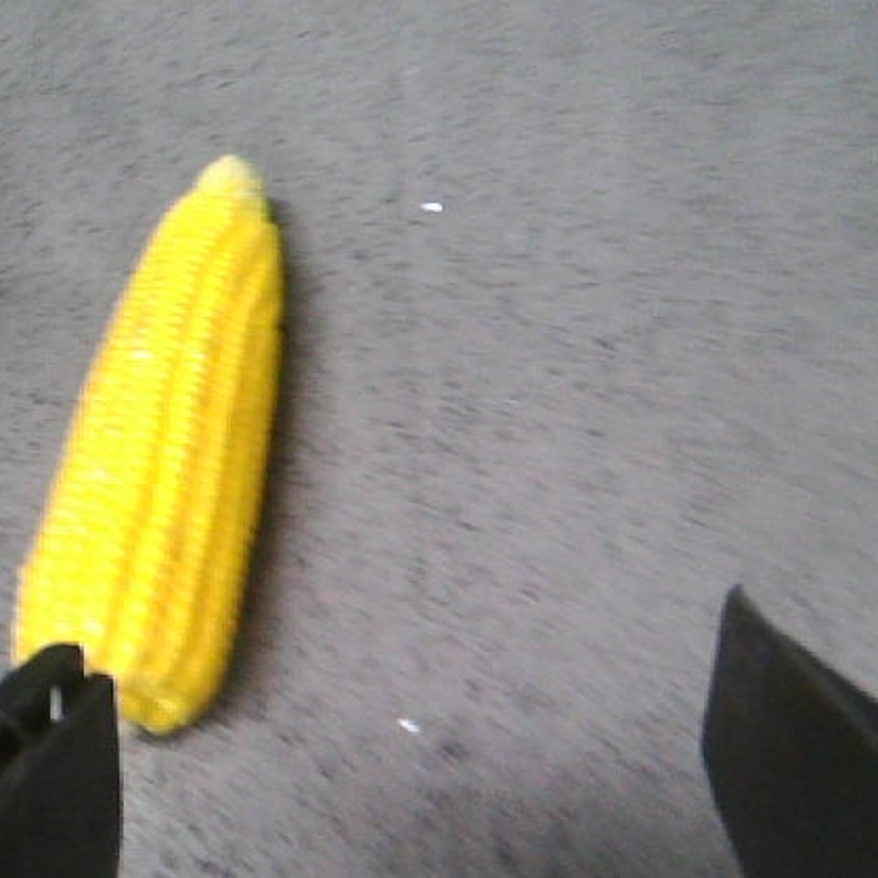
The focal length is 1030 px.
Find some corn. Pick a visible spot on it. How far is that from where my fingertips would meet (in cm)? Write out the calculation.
Where the fingertips would meet: pixel (411, 709), depth: about 11.7 cm
Corn: pixel (133, 575), depth: about 23.3 cm
Forward = object depth - fingertip depth = 23.3 - 11.7 = 11.6 cm
Right of the fingertips: about -6.0 cm
Down from the fingertips: about 0.2 cm
Distance = sqrt(forward^2 + right^2 + down^2) = sqrt(11.6^2 + (-6.0)^2 + 0.2^2) = 13.1 cm
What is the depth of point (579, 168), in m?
0.369
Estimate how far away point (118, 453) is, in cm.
24.9
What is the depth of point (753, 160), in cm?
36.9
